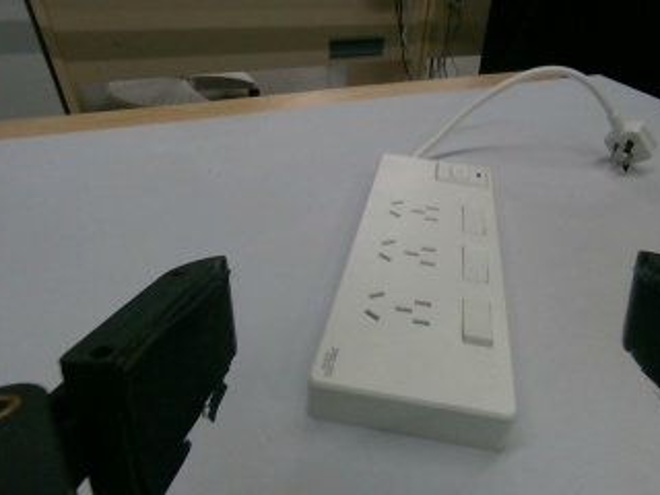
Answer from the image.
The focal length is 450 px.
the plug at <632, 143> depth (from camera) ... 40cm
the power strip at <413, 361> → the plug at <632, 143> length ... 33cm
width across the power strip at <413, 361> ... 8cm
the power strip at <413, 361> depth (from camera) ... 19cm
